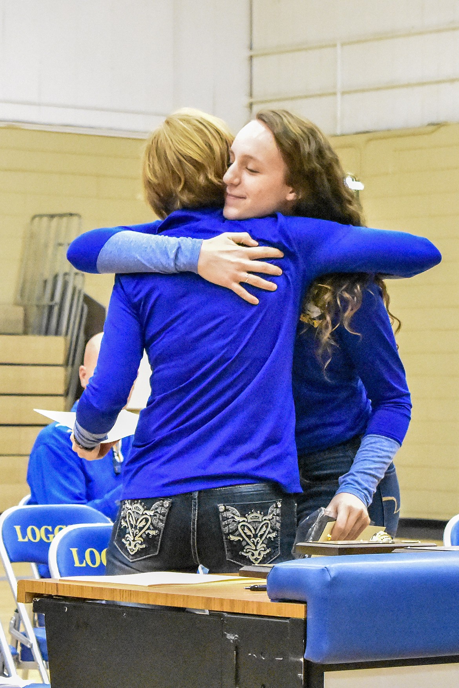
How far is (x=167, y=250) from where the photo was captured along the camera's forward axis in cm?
288

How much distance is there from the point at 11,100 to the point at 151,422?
13671 mm

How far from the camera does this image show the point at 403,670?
2051mm

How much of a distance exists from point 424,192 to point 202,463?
14.6 meters

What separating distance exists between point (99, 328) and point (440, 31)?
161 inches

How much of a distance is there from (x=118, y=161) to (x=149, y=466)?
1450 centimetres

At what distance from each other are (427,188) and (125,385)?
47.4 feet

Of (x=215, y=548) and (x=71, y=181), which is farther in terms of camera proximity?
(x=71, y=181)

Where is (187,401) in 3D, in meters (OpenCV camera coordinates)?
(-0.06, 0.09, 2.84)

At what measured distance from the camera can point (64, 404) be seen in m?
16.5

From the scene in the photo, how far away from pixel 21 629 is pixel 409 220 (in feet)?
30.2

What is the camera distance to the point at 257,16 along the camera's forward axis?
725 inches

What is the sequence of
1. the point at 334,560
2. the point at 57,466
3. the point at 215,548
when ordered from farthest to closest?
the point at 57,466, the point at 215,548, the point at 334,560

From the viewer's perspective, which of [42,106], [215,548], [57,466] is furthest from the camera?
[42,106]

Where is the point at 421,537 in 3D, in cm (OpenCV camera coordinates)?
(171, 174, 1672)

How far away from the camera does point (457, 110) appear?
55.1 feet

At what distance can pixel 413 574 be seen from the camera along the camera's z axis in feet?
6.77

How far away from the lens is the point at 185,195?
3.06 metres

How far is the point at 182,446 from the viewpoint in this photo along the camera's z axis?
2.80 metres

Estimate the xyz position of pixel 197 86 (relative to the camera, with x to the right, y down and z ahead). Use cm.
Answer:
(-30, -241, 1753)

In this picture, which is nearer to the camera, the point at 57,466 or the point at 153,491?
the point at 153,491

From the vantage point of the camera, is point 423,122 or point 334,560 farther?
point 423,122

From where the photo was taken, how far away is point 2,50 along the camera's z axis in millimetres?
16187
